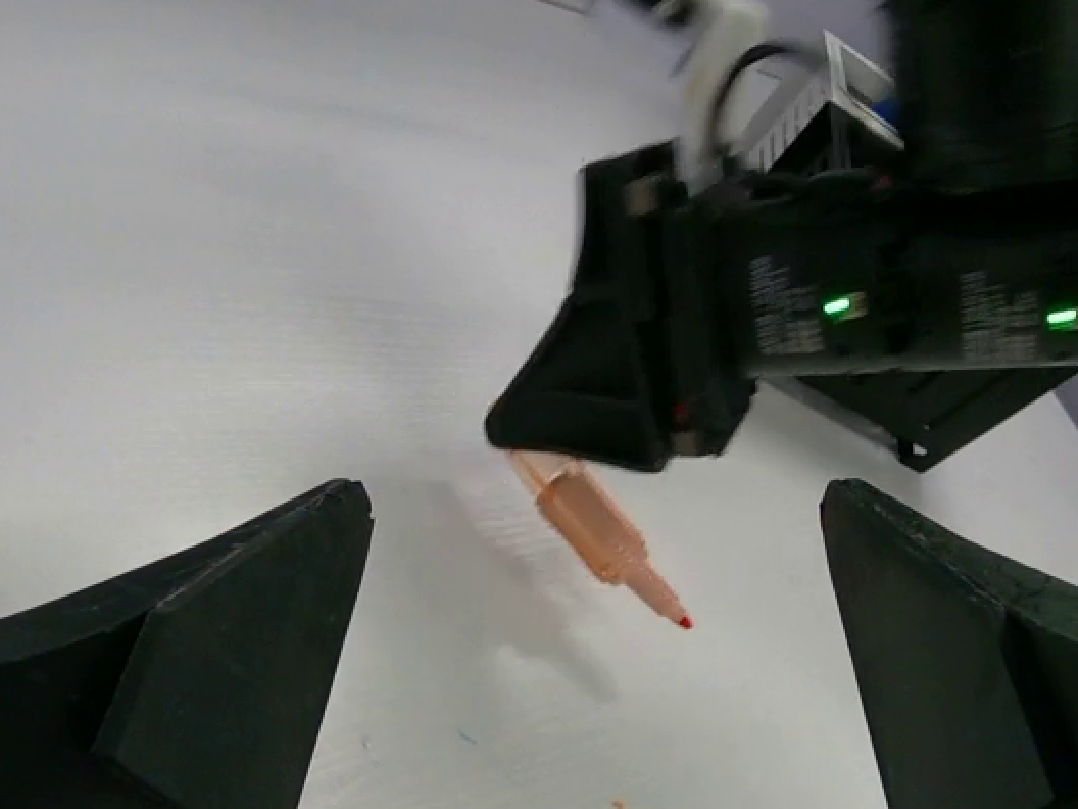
how wide would u say the orange pen is
I'd put it at 0.024m.
Find the depth of the orange pen.
Somewhere near 0.311m.
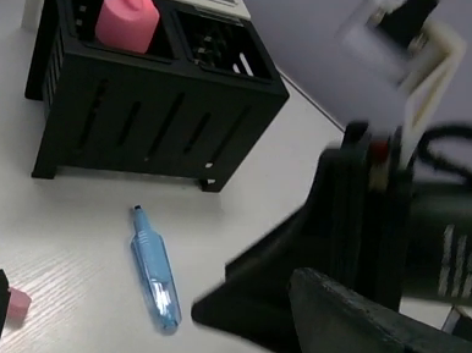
how wide would u say the blue marker is
I'd put it at 0.026m.
Find the depth of the blue marker.
Somewhere near 0.380m.
